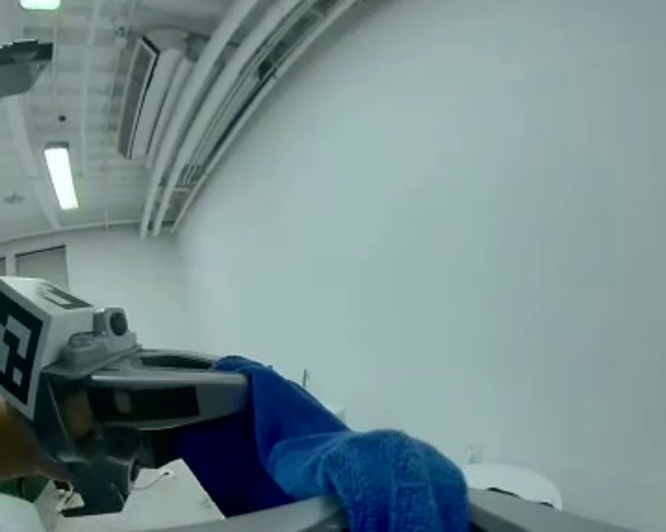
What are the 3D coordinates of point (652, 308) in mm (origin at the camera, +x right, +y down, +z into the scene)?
(834, 48, 446)

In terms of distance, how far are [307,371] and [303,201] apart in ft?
3.294

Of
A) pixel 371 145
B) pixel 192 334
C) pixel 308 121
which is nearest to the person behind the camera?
pixel 371 145

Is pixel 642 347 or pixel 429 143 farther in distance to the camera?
pixel 429 143

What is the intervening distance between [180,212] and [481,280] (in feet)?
11.896

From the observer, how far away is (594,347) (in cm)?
55.9

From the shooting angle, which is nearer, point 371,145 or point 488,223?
point 488,223

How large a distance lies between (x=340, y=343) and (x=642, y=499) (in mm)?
1464

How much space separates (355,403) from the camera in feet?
4.431

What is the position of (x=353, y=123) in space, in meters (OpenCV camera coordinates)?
(0.073, -0.690, 1.366)

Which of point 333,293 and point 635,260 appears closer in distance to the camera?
point 635,260

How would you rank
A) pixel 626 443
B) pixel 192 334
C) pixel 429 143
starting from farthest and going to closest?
pixel 192 334, pixel 429 143, pixel 626 443

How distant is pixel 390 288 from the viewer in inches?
46.32

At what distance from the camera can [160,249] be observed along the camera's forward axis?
395.4 cm

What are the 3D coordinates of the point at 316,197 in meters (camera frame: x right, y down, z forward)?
(-0.093, -0.365, 1.567)

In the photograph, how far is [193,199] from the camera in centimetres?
326.8

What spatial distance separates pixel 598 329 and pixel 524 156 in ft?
1.925

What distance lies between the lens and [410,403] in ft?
3.527

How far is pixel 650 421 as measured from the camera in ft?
1.251

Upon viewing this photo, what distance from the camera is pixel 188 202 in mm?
3274

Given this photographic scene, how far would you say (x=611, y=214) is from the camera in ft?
1.836

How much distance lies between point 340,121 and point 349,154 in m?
0.213

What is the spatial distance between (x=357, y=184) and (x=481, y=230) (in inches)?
25.44
